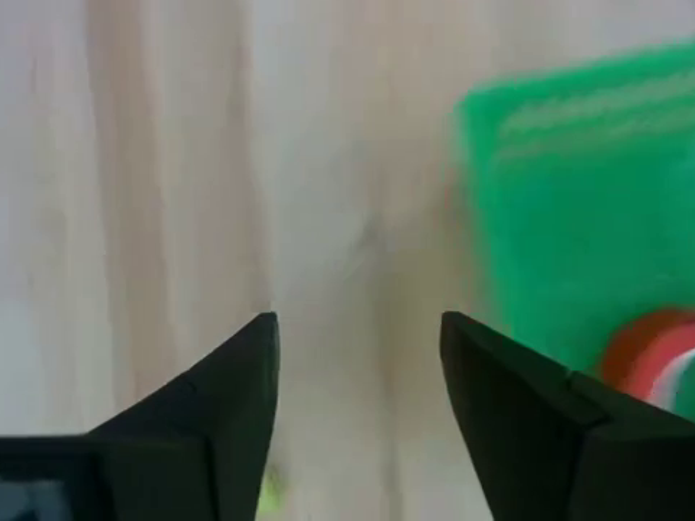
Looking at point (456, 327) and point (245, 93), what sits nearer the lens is point (456, 327).
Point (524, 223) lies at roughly eighteen centimetres from the camera.
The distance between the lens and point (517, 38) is eighteen centimetres.
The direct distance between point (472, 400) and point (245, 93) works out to fifteen centimetres.
